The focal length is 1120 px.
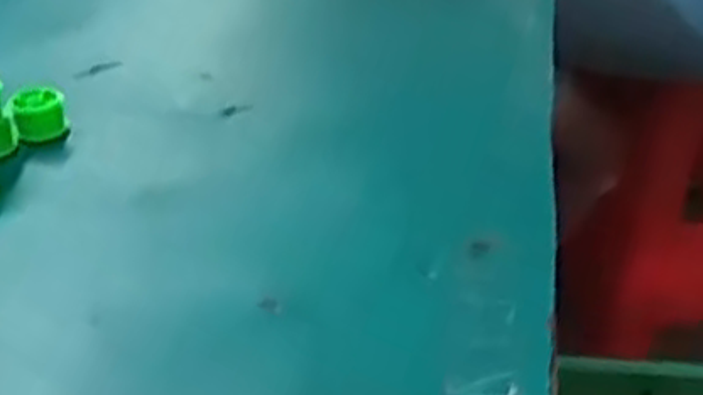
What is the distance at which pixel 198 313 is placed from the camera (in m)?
0.543

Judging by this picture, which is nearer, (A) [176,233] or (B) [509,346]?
(B) [509,346]

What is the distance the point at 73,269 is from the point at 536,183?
0.895ft

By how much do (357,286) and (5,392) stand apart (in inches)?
6.81

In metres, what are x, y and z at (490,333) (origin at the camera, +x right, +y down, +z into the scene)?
(0.066, 0.064, 0.521)

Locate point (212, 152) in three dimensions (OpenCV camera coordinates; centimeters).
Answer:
(-8.2, -2.6, 67.1)

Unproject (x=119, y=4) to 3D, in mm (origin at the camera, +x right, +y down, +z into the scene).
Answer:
(-216, -181, 1068)

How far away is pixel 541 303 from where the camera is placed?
53.3 centimetres

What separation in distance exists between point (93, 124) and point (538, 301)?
0.344 meters

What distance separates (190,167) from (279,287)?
0.130 metres

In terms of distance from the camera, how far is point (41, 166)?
699mm

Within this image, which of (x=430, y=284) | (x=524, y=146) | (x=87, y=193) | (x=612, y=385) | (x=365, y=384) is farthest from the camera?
(x=612, y=385)

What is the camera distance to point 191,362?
51.2 cm

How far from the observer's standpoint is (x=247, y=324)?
0.535m

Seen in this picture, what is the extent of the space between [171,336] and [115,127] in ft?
0.786

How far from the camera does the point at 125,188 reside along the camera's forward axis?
2.155 feet

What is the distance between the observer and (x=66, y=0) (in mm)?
1083

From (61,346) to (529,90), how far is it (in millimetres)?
416

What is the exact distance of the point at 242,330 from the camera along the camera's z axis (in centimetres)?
53.3

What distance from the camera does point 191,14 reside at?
1042mm

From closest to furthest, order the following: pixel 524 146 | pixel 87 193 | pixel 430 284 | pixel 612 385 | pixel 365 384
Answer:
1. pixel 365 384
2. pixel 430 284
3. pixel 87 193
4. pixel 524 146
5. pixel 612 385

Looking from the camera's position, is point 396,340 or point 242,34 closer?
point 396,340

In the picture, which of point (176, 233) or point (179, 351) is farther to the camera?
point (176, 233)
